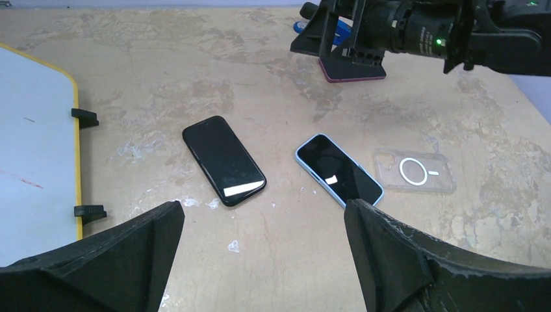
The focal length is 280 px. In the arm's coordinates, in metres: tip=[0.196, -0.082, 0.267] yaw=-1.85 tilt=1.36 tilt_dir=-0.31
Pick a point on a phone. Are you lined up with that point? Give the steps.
Phone: pixel (228, 166)
Going straight down, the gripper lands at: (239, 274)
Offset right in the image ≈ -0.030 m
Offset up in the image ≈ 0.154 m
Image right, in the arm's axes = (cos(yaw), sin(yaw)) = (cos(-1.85), sin(-1.85)) = (-0.276, -0.961)
Image up, in the arm's axes = (-sin(yaw), cos(yaw)) = (0.961, -0.276)
Move = offset right × image right + offset up × image up = -0.030 × (-0.276, -0.961) + 0.154 × (0.961, -0.276) = (0.156, -0.014) m
Goal = tip + move = (0.196, -0.082) + (0.156, -0.014) = (0.352, -0.096) m
Length of the move = √(0.156² + (-0.014)²) = 0.157 m
Lined up (within 0.02 m)? 0.157 ≥ 0.02, so no
